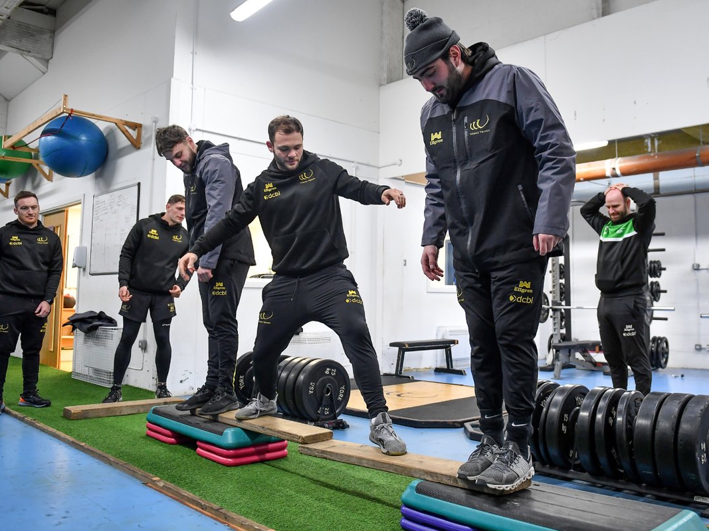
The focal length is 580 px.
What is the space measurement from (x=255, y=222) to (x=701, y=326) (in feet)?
20.8

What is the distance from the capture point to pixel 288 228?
2.57 metres

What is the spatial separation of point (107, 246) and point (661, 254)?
7.54 metres

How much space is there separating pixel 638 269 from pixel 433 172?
2273mm

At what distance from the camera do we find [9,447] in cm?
316

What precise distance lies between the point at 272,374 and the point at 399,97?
16.3 ft

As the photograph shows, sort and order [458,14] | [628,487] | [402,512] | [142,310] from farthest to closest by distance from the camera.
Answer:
1. [458,14]
2. [142,310]
3. [628,487]
4. [402,512]

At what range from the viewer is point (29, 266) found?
417 centimetres

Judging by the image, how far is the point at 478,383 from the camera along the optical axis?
192cm

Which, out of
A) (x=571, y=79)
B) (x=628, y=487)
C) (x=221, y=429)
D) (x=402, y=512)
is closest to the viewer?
(x=402, y=512)

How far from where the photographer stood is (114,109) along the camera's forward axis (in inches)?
243

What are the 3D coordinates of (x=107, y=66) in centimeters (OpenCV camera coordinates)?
(-273, -220, 639)

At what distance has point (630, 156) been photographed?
617 centimetres

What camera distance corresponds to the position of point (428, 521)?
1935 millimetres

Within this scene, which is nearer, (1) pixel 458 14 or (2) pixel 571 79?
(2) pixel 571 79

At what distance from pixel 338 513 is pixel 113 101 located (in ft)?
17.8

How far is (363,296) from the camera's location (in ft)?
21.9

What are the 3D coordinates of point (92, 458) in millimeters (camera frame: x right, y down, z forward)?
(-1353, 998, 2980)

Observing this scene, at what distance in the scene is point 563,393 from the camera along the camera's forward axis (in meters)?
2.69

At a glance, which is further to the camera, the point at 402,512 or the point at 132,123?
the point at 132,123

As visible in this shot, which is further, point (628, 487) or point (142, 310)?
point (142, 310)

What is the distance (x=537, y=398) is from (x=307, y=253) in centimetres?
129

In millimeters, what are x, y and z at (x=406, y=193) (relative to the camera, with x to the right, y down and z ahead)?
(651, -895, 7208)
